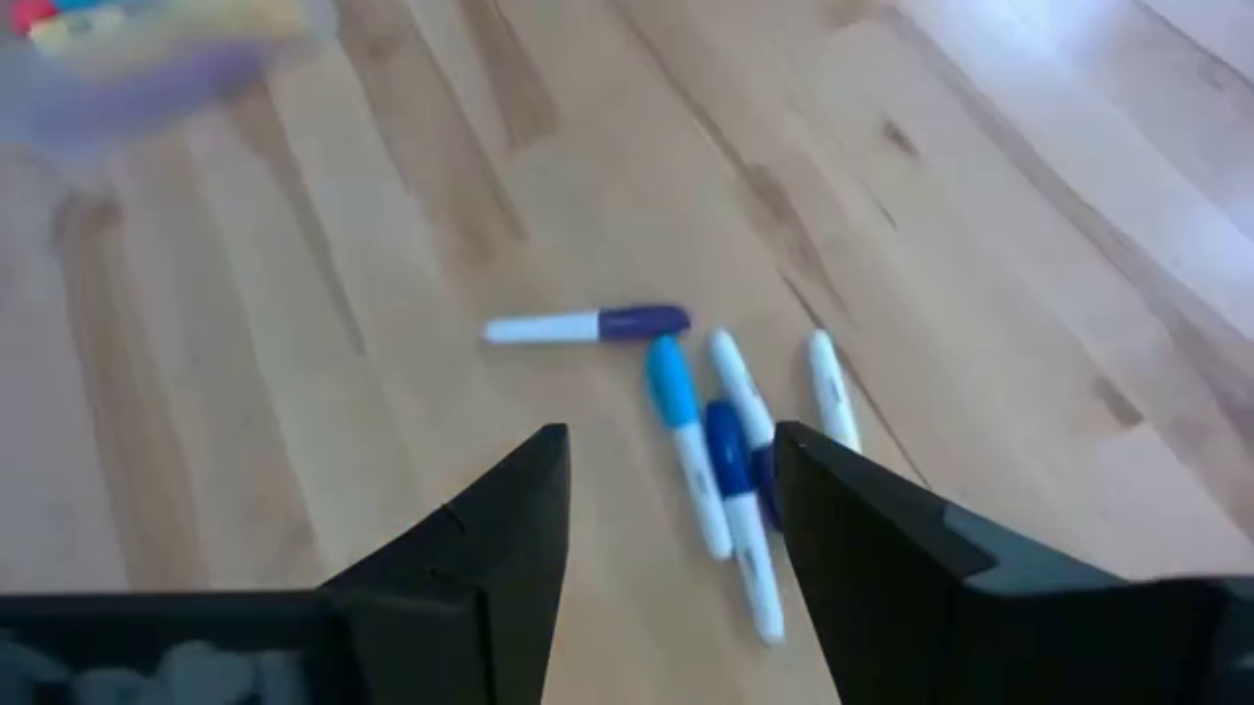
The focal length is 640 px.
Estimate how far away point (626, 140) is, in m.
0.306
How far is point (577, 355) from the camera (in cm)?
27.2
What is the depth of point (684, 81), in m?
0.314
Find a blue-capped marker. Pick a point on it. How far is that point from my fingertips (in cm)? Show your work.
Where the fingertips would meet: pixel (684, 461), depth: about 10.9 cm
Blue-capped marker: pixel (673, 390), depth: about 25.2 cm
Ahead = object depth - fingertip depth = 25.2 - 10.9 = 14.3 cm
Right of the fingertips: about 0.9 cm
Down from the fingertips: about -0.3 cm
Total distance = sqrt(ahead^2 + right^2 + down^2) = sqrt(14.3^2 + 0.9^2 + (-0.3)^2) = 14.3 cm
